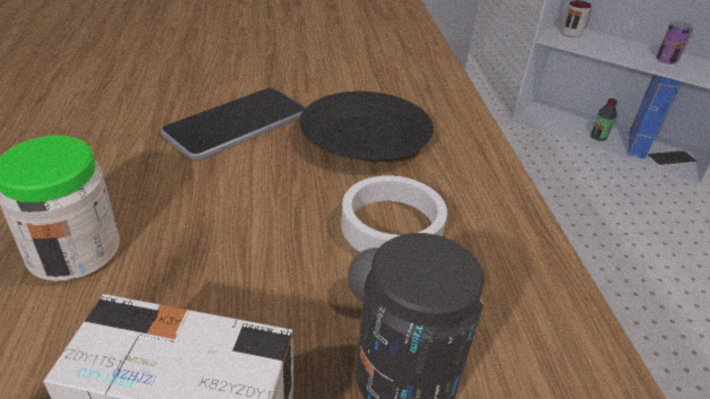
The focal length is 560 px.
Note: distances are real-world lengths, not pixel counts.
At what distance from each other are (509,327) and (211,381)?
0.791 feet

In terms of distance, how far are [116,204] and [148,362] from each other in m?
0.266

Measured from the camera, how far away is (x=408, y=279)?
1.029ft

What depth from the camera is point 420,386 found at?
1.098 feet

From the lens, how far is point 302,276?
46.1cm

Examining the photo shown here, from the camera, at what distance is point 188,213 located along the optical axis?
514 millimetres

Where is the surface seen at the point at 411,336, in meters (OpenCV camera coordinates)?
(0.030, 0.074, 0.308)

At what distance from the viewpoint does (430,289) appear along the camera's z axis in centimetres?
30.9

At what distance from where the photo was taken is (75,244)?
0.416 metres

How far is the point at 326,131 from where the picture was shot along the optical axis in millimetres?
630

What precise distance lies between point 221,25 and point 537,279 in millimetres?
636

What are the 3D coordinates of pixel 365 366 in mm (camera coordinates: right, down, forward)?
(6, 105, 354)

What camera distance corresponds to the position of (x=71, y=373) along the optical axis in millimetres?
284

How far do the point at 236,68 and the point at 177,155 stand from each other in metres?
0.217

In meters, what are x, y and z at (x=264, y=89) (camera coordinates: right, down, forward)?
(-0.113, -0.137, 0.694)

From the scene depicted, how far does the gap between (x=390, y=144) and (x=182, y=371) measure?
385mm

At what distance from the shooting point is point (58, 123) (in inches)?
24.47
